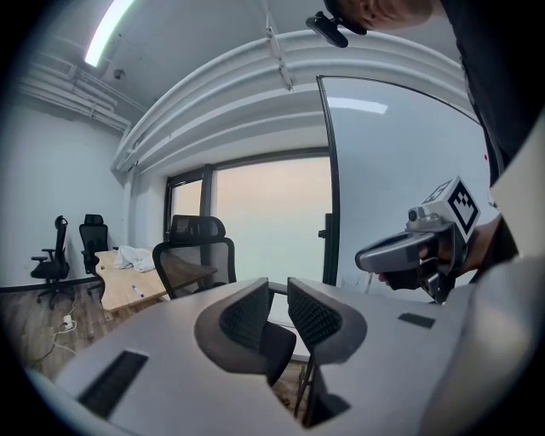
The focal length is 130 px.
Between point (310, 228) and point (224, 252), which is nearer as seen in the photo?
point (224, 252)

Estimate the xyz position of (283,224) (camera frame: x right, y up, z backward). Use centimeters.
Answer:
(7.7, -6.7, -116.0)

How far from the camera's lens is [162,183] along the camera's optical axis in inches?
62.12

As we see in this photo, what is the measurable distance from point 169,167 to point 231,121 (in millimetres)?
1053

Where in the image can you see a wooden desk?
(128, 286)

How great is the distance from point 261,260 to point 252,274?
0.649ft

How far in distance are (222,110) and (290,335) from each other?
5.591 ft

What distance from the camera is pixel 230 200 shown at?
1346 mm

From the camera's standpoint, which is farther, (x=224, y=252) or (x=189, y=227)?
(x=224, y=252)

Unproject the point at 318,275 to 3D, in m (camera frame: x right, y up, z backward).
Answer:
(0.389, -0.516, -1.043)

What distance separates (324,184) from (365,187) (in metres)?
0.79

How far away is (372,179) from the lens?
312 mm

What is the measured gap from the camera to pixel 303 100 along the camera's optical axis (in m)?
0.75

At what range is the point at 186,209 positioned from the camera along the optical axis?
5.074 ft

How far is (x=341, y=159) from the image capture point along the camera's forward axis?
335 mm

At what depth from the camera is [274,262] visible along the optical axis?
1.17 m

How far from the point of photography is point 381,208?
30.4 centimetres

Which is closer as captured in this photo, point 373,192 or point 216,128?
point 373,192
